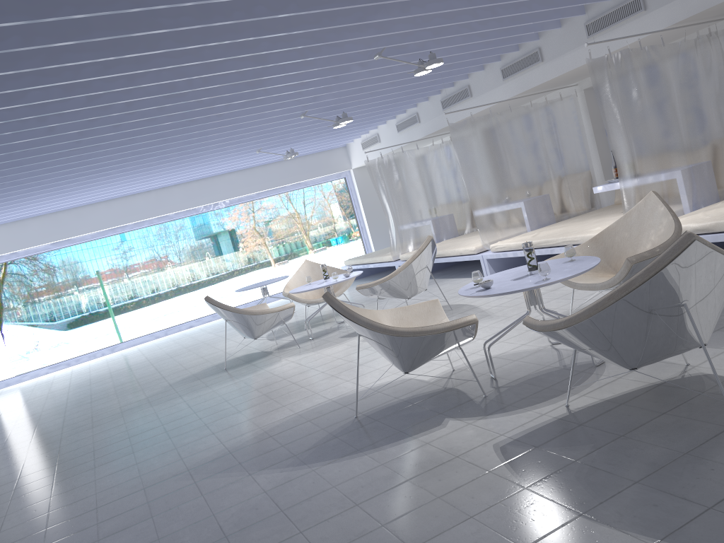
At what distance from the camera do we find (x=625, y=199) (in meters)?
5.30

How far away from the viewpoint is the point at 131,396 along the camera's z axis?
20.3 ft

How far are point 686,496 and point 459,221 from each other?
793 centimetres

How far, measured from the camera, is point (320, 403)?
13.6ft

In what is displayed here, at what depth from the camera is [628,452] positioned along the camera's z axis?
2.37 meters

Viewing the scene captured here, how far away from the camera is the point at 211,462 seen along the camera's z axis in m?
3.59

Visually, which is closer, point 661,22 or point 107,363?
point 661,22

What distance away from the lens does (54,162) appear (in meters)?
6.52

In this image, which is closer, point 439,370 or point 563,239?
point 439,370

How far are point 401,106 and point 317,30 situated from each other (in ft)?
14.4

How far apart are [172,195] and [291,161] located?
2.26m

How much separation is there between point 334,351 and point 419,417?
7.74 ft

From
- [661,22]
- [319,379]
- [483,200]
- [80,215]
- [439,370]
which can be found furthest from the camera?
[80,215]

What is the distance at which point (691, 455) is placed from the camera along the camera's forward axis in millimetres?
2229

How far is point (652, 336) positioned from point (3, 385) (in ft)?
32.9

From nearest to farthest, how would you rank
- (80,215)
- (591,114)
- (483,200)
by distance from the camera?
(483,200) < (591,114) < (80,215)

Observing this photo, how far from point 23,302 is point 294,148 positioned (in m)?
5.71

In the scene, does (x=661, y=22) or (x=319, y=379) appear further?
(x=661, y=22)

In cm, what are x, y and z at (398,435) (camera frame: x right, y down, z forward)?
(19, 84, 320)

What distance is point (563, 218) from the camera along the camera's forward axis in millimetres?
7843

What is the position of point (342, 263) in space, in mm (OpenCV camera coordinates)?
(-431, -180, 13898)

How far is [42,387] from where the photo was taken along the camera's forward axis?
28.4ft

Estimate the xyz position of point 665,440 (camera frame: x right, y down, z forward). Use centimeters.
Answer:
(116, 64, 239)
